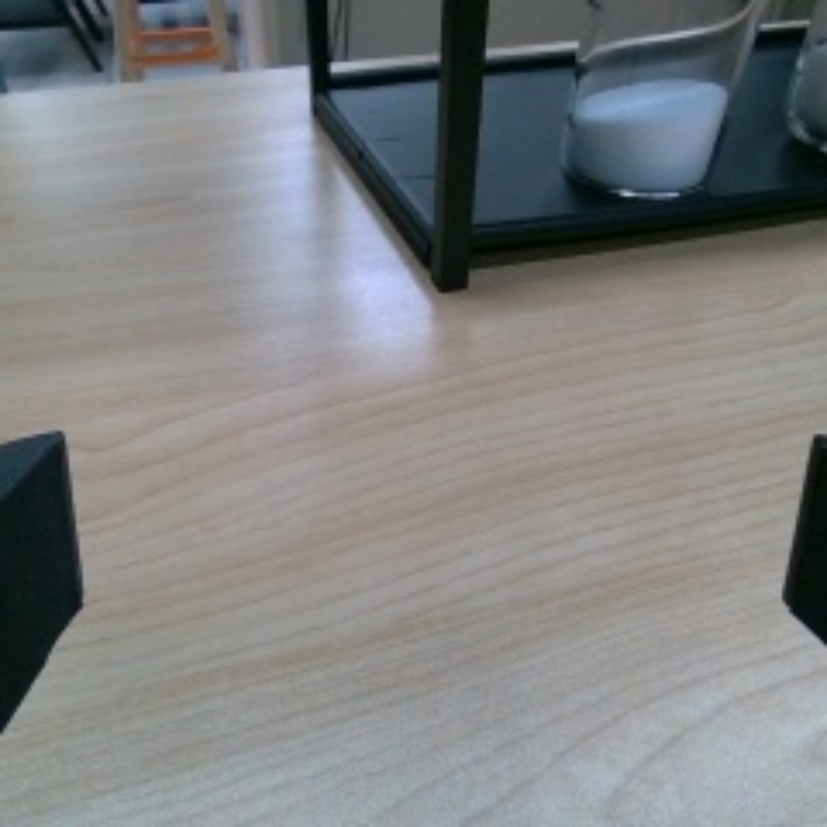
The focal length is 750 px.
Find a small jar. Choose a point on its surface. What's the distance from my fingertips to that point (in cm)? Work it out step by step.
Where the fingertips would meet: pixel (425, 462), depth ~ 11.4 cm
Small jar: pixel (663, 53), depth ~ 25.2 cm
Ahead = object depth - fingertip depth = 25.2 - 11.4 = 13.8 cm
Right of the fingertips ~ 9.3 cm
Down from the fingertips ~ -13.0 cm
Total distance = sqrt(ahead**2 + right**2 + down**2) = sqrt(13.8**2 + 9.3**2 + (-13.0)**2) = 21.1 cm
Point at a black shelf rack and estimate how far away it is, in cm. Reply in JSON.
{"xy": [446, 129], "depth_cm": 21.8}
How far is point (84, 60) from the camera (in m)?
2.791
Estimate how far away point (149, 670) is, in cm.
14.5
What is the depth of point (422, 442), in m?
0.194
